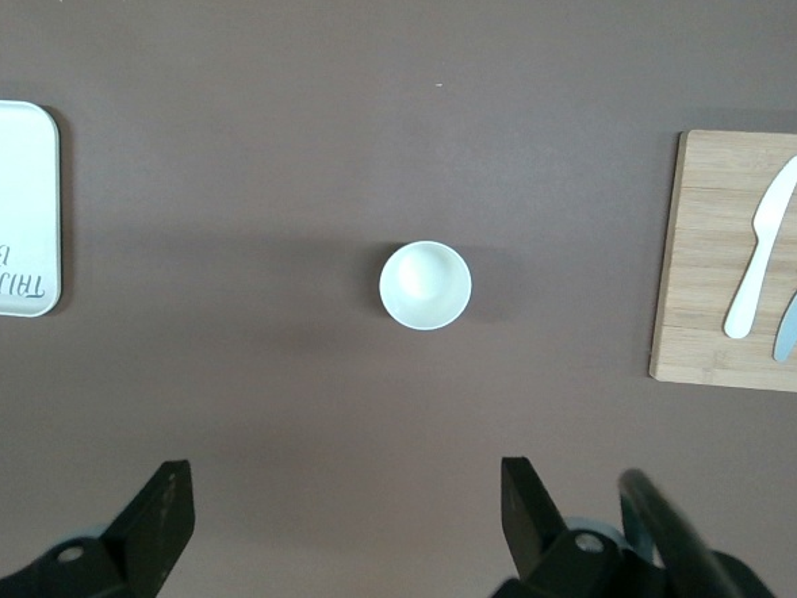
Please estimate how far the white cup at (x=426, y=276) lies ahead of the gripper tips along its pointing axis.
35.4 centimetres
If I want the fingers aimed exactly at the white cup at (x=426, y=276), how do I shift them without going forward?
Right by 6.0 centimetres / up by 1.8 centimetres
